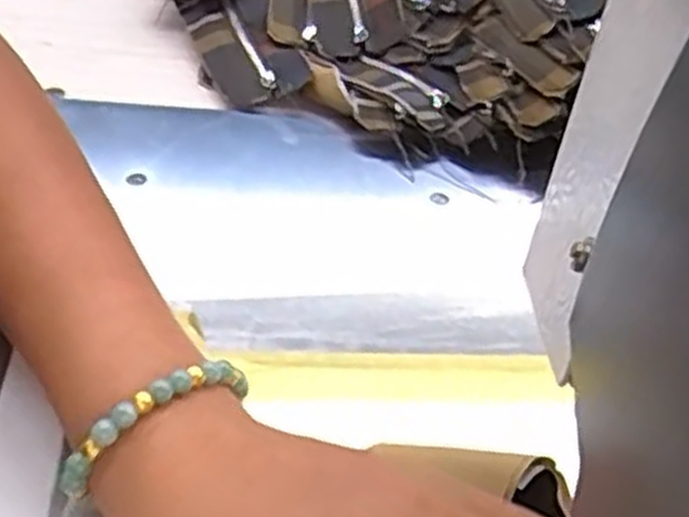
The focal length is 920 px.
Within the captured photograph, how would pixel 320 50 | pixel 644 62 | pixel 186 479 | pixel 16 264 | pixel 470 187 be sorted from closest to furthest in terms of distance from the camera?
pixel 644 62 < pixel 186 479 < pixel 16 264 < pixel 470 187 < pixel 320 50

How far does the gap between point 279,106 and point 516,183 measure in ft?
0.442

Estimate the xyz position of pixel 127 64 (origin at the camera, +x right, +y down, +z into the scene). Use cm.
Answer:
(-13.0, -11.7, 54.9)

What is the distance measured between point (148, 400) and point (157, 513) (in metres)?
0.033

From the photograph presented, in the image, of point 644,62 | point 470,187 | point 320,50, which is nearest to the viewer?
point 644,62

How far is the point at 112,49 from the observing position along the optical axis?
1.833ft

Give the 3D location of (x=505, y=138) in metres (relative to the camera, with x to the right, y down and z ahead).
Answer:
(0.084, -0.063, 0.476)

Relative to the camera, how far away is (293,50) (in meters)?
0.520

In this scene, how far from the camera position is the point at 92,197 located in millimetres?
334

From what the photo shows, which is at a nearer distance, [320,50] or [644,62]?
[644,62]

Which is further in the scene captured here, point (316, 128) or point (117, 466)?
point (316, 128)

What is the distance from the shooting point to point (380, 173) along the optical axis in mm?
477

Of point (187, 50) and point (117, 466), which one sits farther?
point (187, 50)

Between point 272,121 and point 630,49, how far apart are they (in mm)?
329

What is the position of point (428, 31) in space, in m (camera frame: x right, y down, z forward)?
(0.048, -0.128, 0.510)

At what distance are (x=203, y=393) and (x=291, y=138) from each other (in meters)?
0.219

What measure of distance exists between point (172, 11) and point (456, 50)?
0.181 meters

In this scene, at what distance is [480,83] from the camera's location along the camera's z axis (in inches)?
19.12

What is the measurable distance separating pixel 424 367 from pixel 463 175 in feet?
0.469

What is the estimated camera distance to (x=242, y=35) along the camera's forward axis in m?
0.532

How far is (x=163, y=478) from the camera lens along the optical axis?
266 mm

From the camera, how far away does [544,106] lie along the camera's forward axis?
47.3 centimetres

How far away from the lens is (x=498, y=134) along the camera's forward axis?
1.565ft
